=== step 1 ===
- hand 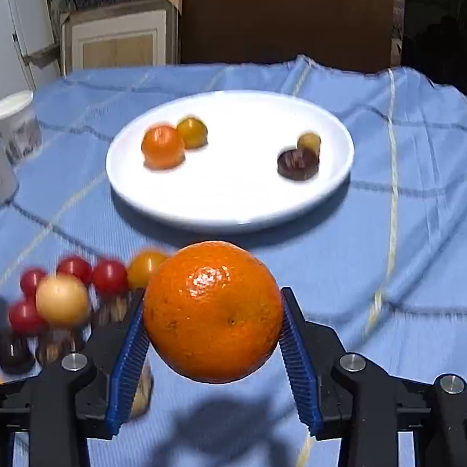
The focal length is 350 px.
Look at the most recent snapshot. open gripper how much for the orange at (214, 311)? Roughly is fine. 4 cm
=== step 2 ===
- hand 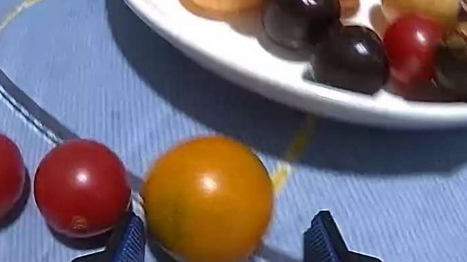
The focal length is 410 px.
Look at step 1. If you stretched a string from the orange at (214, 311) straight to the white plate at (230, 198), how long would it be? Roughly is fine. 24 cm
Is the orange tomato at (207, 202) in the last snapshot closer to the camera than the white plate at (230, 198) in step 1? Yep
